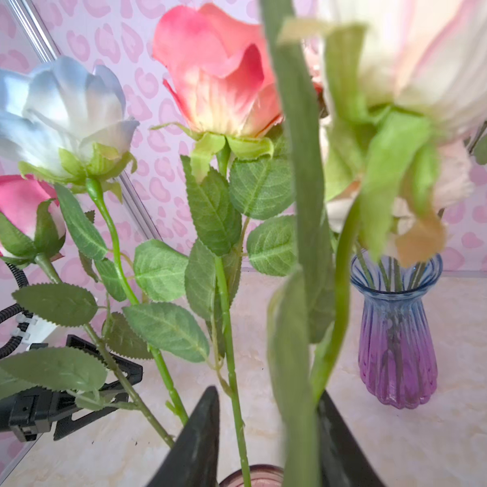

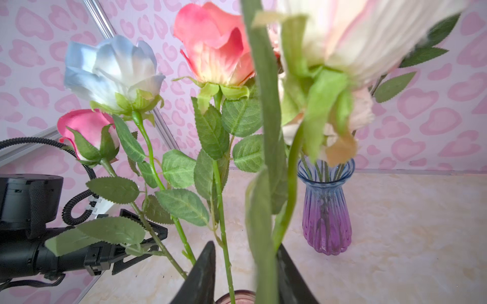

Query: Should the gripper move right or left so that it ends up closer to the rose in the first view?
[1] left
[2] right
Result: 1
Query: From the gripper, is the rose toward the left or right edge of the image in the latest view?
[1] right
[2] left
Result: 2
